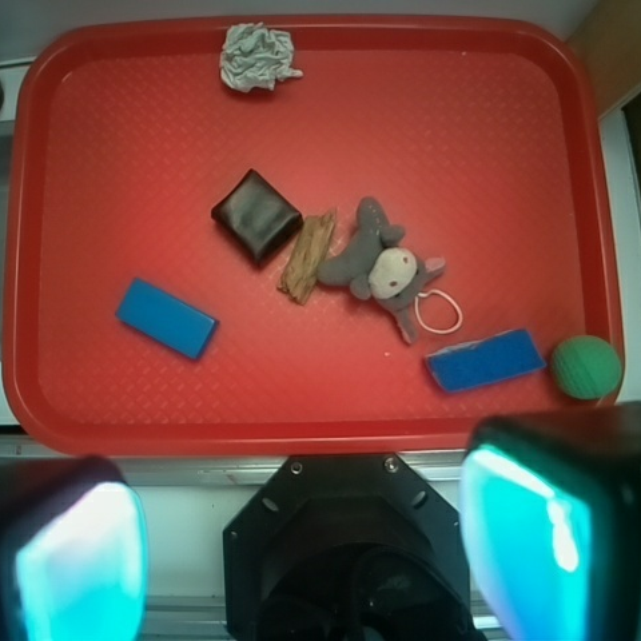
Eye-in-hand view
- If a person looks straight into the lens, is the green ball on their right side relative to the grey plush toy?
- no
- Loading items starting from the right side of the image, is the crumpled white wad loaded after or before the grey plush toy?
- after
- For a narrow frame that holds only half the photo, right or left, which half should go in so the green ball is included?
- right
